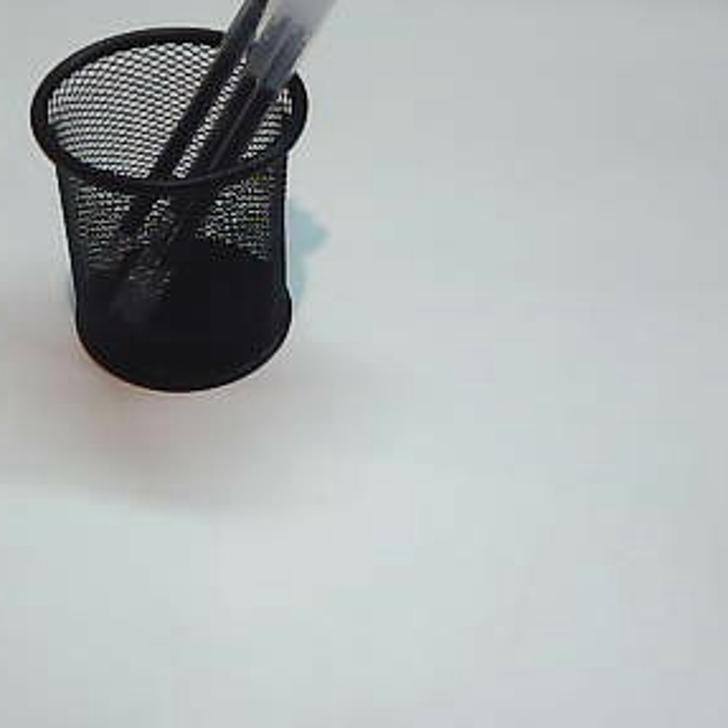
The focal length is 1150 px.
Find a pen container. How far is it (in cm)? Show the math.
Pixel: (173, 242)
Edges: (168, 29), (168, 389)
Apparent size = 389 - 29 = 360 px
Actual size ≈ 12.8 cm
Distance = focal length · actual size / apparent size = 1150 · 12.8 / 360 = 40.9 cm
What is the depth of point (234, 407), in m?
0.416
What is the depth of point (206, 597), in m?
0.361
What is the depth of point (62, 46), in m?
0.585
